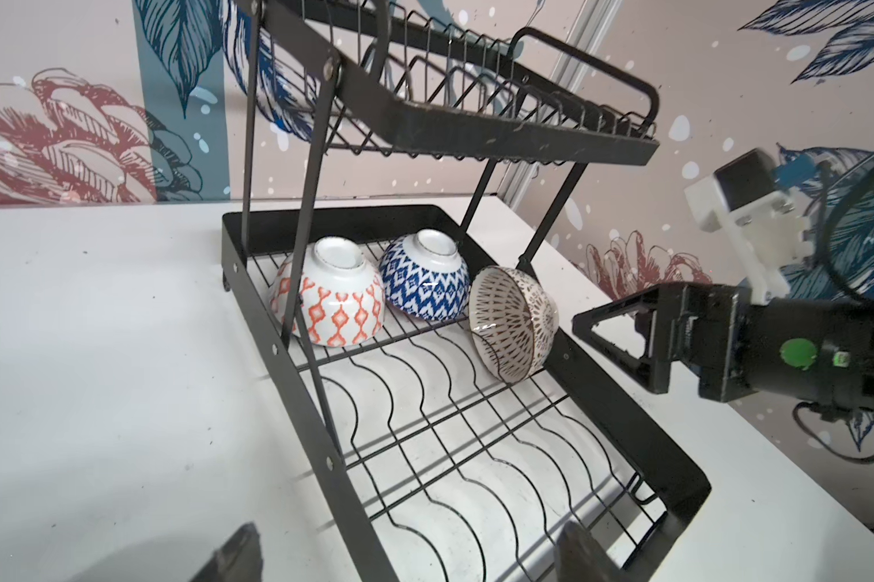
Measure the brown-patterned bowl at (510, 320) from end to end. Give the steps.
Real size ~ 10.8 cm
Edges: (490, 372), (527, 274)
Apparent size = sqrt((527 - 490)**2 + (372 - 274)**2) = 105 px
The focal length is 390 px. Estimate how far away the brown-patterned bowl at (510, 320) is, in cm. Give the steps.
Distance from the camera = focal length * real size / apparent size = 390 * 10.8 / 105 = 40.1 cm
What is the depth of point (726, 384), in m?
0.23
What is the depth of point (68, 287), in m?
0.34
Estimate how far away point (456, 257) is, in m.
0.42
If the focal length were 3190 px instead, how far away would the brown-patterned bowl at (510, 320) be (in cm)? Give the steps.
Distance from the camera = focal length * real size / apparent size = 3190 * 10.8 / 105 = 328.1 cm
